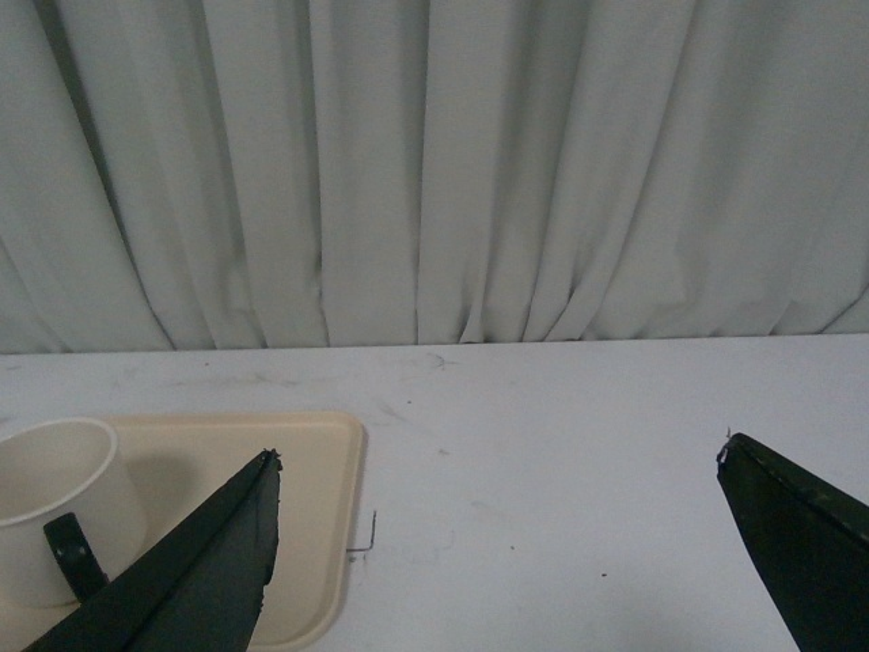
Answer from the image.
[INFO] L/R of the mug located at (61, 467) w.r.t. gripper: Left
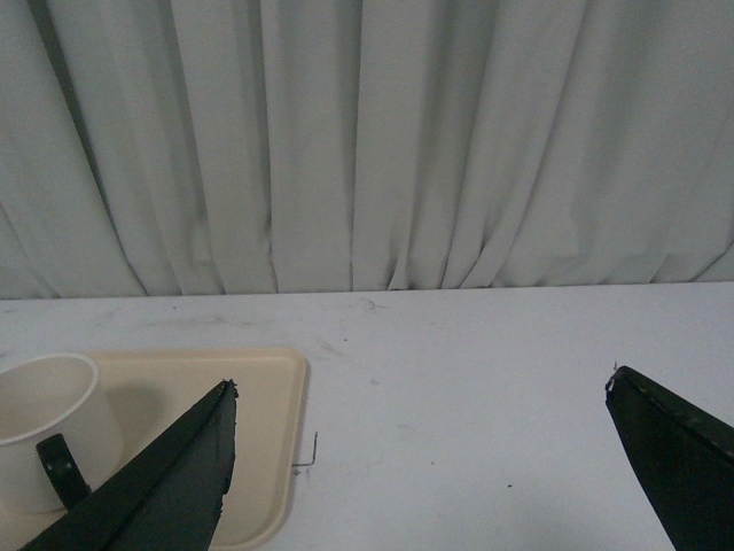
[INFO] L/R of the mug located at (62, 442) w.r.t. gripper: Left
